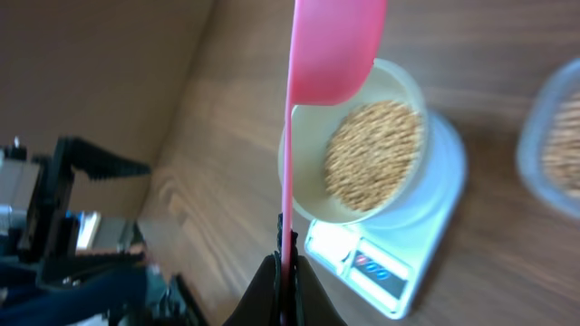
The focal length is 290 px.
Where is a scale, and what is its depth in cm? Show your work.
Position in the image: (375, 252)
Edges: (346, 284), (461, 141)
Size in the image = √((461 − 346)² + (284 − 141)²) = 184 px
True size ≈ 20.4 cm
Depth = focal length × true size / size in the image = 290 × 20.4 / 184 = 32.2 cm
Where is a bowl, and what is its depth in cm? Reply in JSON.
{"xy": [313, 209], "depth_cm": 31.7}
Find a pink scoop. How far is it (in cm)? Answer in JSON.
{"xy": [337, 28], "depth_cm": 11.4}
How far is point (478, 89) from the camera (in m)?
0.304
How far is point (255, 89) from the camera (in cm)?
62.4
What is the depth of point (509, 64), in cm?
28.9
